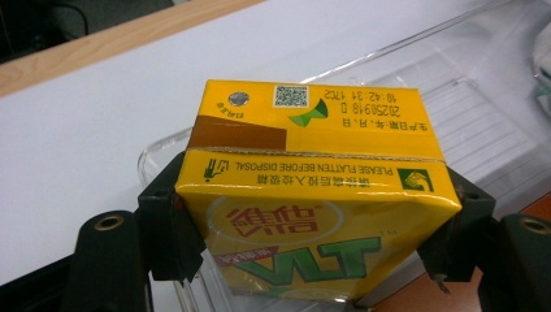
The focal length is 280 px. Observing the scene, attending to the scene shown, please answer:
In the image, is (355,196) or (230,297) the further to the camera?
(230,297)

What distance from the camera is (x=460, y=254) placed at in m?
0.07

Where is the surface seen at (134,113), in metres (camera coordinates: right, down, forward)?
(-0.122, -0.037, 0.242)

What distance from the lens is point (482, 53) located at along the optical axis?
0.844 feet

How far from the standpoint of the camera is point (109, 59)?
0.28 meters

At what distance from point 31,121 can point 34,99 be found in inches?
1.04

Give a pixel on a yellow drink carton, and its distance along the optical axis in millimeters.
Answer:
[312, 195], 65 millimeters

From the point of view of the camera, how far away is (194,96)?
0.815ft

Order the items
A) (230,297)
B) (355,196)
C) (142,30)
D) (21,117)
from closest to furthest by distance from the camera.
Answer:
(355,196) → (230,297) → (21,117) → (142,30)

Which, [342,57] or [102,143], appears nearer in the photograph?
[102,143]

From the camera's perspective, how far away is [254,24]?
29.1 cm

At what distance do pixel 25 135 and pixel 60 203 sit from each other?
8.0cm

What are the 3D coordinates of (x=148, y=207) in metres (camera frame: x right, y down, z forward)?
(-0.031, 0.012, 0.068)

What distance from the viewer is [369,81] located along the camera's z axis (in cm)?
24.8

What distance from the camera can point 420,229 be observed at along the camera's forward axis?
0.245 ft

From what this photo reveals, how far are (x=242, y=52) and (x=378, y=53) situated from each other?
5.08 inches

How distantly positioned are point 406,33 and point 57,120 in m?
0.33

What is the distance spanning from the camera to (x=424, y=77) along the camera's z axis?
24.7cm
